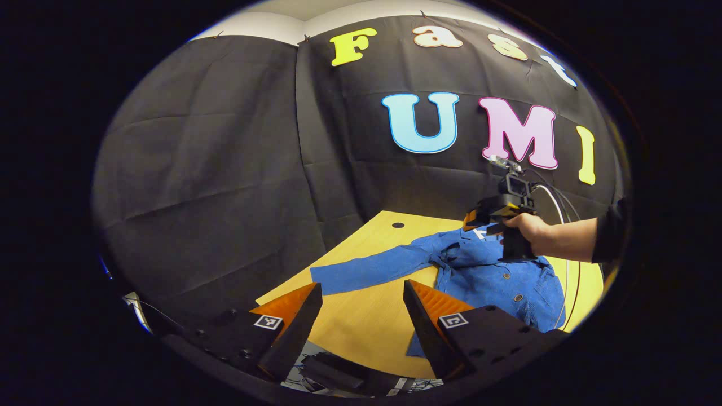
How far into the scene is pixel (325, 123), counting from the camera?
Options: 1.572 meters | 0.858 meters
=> 0.858 meters
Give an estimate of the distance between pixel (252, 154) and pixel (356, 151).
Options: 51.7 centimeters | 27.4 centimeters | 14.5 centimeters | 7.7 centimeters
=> 51.7 centimeters
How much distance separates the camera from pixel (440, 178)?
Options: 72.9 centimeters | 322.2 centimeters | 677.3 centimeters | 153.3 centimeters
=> 72.9 centimeters
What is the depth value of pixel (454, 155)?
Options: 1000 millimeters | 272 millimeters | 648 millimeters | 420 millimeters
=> 648 millimeters
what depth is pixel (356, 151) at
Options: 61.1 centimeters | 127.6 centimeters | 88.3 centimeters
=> 88.3 centimeters
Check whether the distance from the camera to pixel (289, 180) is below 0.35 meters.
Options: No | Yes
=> No
